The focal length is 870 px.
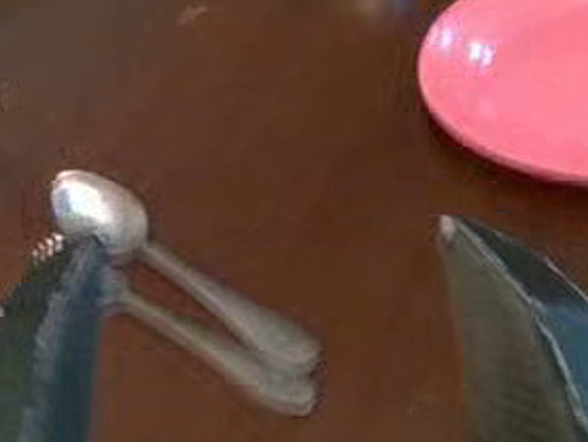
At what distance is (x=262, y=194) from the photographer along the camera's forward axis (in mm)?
516

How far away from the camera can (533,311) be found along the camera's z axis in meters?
0.09

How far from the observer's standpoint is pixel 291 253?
1.559 ft

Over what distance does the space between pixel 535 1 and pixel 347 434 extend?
0.32 metres

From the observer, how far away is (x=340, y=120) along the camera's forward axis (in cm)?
54.3

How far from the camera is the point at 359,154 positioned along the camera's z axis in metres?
0.52

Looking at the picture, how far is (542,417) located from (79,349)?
0.05 m

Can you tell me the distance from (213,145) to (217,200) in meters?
0.06

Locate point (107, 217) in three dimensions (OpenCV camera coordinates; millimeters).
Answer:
(-111, -2, 513)

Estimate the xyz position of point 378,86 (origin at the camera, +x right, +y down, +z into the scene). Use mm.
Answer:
(53, -86, 555)

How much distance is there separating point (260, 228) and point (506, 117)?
0.496 feet

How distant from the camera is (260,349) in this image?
1.431ft

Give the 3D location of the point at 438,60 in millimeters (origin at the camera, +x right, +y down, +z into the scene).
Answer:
(88, -99, 540)

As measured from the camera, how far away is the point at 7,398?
0.07 metres

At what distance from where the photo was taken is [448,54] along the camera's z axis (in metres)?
0.55

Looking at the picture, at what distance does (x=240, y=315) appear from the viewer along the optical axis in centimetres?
45.4

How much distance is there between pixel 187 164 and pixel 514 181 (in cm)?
20.3

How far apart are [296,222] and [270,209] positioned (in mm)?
21
